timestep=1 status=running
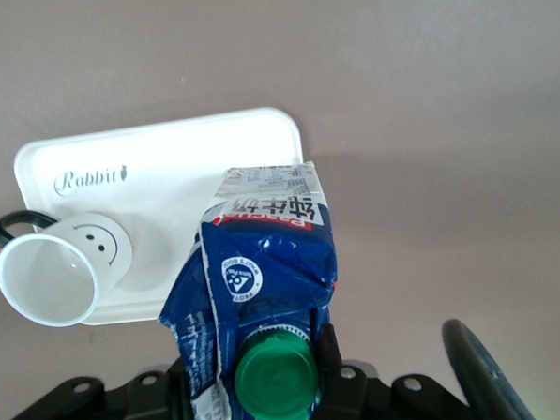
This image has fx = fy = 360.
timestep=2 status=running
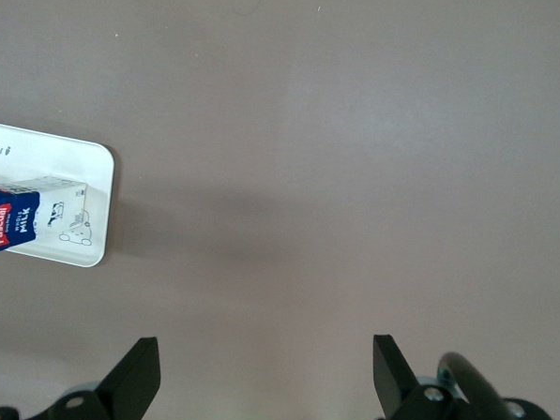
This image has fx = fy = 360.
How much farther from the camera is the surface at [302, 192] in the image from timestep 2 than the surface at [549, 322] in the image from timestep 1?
18.1 cm.
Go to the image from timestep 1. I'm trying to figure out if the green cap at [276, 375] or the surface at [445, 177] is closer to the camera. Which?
The green cap at [276, 375].
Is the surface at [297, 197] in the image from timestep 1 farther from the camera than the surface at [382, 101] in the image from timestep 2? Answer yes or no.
No.
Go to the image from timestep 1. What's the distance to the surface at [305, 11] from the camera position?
34.5 cm.
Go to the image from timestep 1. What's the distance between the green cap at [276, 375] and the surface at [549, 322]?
44.3 cm.
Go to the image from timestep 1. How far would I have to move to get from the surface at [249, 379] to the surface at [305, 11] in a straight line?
33.2 cm.
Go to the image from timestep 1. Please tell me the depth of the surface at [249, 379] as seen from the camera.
12.9 cm.
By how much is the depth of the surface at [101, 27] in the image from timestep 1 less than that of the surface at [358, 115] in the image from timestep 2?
21.3 cm.
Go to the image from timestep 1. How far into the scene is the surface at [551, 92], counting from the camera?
35.1 cm.
